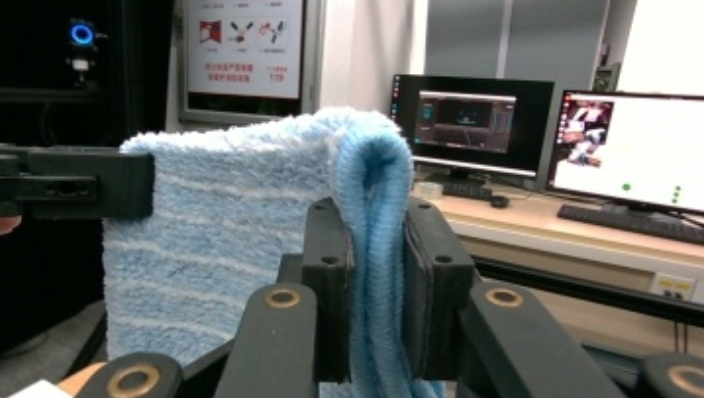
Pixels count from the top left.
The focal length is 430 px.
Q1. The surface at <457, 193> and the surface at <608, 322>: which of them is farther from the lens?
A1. The surface at <457, 193>

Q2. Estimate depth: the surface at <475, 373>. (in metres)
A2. 0.07 m

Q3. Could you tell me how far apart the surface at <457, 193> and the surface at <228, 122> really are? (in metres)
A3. 0.91 m

